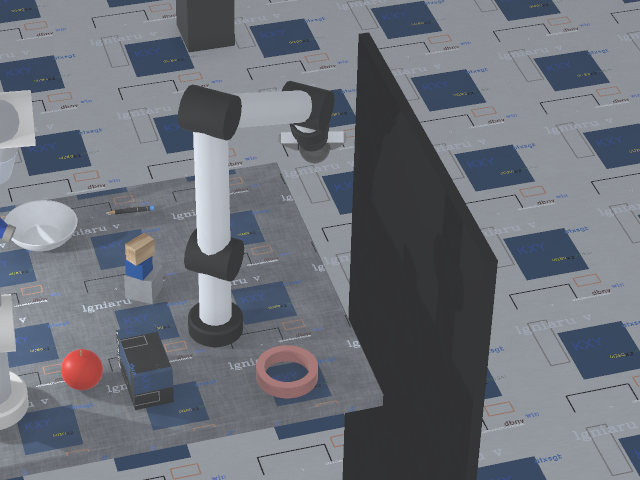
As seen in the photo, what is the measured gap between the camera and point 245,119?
10.332 feet

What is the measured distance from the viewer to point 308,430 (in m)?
4.52

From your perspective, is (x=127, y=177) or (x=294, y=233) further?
(x=127, y=177)

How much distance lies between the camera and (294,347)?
10.897ft

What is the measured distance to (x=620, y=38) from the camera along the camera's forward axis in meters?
5.79

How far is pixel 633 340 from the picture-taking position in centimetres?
477.4

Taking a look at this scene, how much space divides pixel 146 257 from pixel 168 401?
0.924 ft

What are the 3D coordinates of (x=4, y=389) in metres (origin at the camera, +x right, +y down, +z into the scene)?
(-0.504, 0.239, 3.179)

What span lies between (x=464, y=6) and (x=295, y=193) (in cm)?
103.6

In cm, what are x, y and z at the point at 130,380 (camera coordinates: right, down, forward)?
(-30.7, 22.7, 322.1)

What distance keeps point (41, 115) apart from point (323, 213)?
874mm

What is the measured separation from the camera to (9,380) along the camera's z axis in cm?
318.9

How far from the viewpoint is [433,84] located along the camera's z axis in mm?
5588

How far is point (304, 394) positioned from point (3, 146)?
634 millimetres

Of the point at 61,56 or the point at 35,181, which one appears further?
the point at 61,56

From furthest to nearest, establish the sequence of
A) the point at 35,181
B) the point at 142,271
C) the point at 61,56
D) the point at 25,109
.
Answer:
the point at 61,56, the point at 35,181, the point at 142,271, the point at 25,109

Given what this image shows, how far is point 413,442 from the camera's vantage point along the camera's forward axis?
12.303 feet
